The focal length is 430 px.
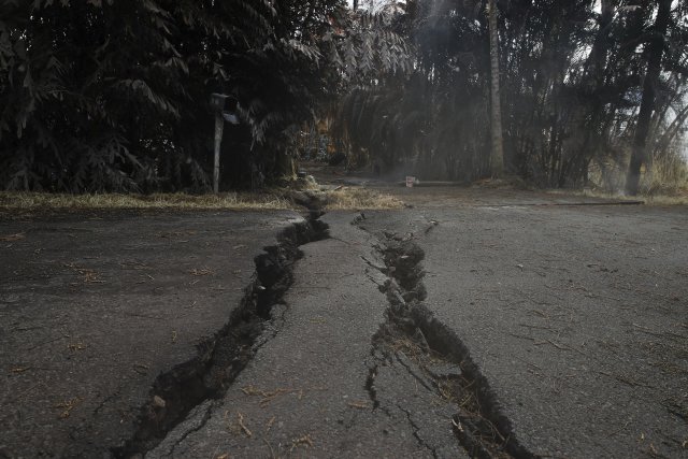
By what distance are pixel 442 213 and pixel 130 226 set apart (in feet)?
11.1

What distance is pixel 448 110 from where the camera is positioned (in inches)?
432

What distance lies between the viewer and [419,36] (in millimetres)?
10688

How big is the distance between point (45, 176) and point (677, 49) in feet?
34.4

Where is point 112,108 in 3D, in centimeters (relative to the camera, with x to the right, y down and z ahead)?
(-257, -135, 475)

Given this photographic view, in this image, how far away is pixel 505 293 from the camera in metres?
2.31

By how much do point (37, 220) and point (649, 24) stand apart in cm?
1065

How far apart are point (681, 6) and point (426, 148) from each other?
19.6ft

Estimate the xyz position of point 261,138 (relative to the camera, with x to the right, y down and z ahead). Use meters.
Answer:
(-1.14, -1.27, 5.94)

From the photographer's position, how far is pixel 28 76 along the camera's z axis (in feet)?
12.7

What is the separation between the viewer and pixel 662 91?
8.27 meters

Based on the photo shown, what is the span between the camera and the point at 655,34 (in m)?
8.05

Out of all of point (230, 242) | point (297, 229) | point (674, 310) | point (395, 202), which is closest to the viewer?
point (674, 310)

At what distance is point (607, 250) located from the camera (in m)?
3.40

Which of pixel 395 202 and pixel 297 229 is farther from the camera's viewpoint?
pixel 395 202

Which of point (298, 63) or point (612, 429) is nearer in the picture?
point (612, 429)

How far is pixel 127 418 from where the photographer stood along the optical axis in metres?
1.16

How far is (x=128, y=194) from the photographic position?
15.9 ft

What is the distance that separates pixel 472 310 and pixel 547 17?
30.9 ft

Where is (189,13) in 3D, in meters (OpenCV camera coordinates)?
(-1.69, -2.36, 4.68)

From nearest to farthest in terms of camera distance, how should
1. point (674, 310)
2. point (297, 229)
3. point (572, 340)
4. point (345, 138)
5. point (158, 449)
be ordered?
point (158, 449) < point (572, 340) < point (674, 310) < point (297, 229) < point (345, 138)

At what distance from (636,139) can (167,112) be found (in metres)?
8.84

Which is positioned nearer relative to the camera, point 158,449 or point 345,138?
point 158,449
